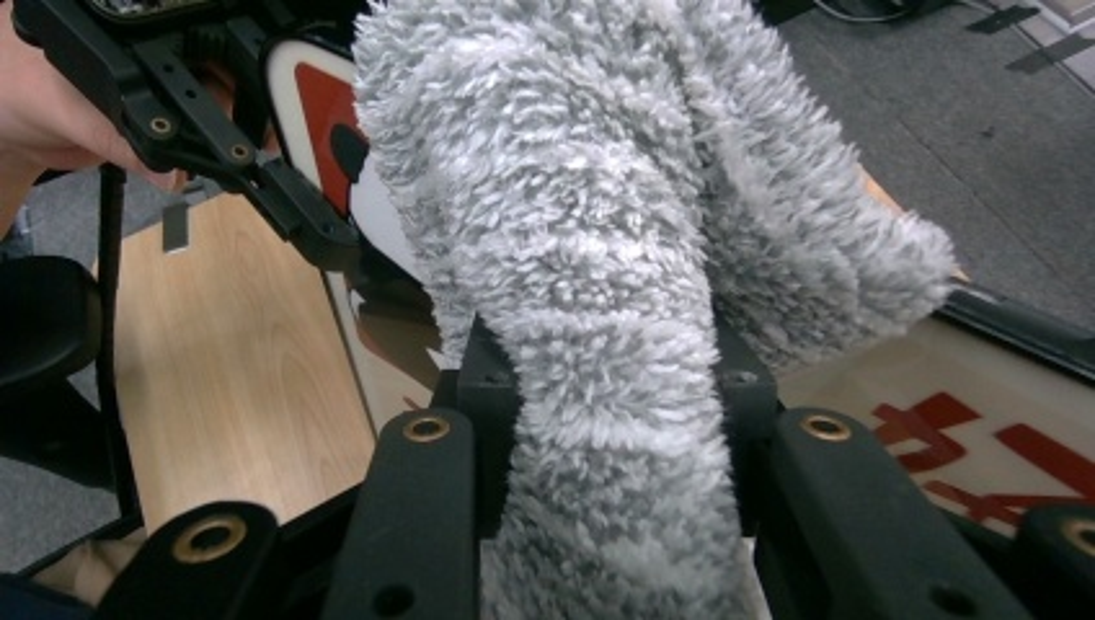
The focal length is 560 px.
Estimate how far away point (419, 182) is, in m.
0.087
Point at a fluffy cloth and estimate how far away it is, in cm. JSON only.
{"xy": [618, 169], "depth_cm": 7.8}
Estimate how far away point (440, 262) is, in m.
0.093
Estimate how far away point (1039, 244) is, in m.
1.110
